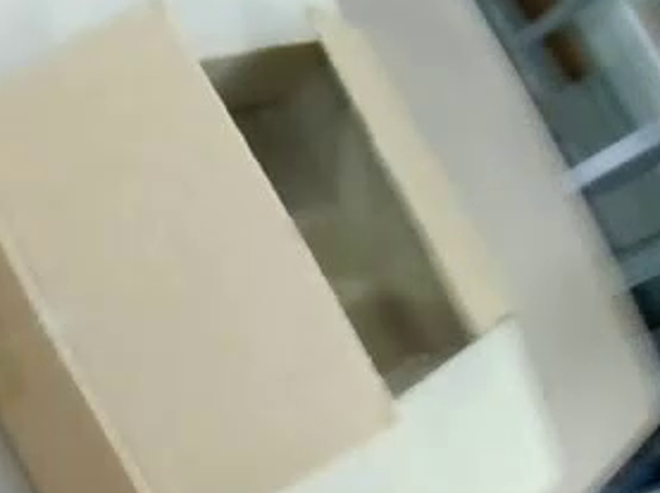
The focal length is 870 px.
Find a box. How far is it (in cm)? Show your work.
Position in the image: (191, 260)
Opposite edges: (73, 38), (316, 470)
Apparent span = √((316 - 73)² + (470 - 38)²) = 496 px
True span ≈ 24.2 cm
Distance = focal length · true span / apparent span = 870 · 24.2 / 496 = 42.4 cm
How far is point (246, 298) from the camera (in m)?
0.407
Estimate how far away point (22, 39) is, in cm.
44.0
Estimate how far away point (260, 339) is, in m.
0.406
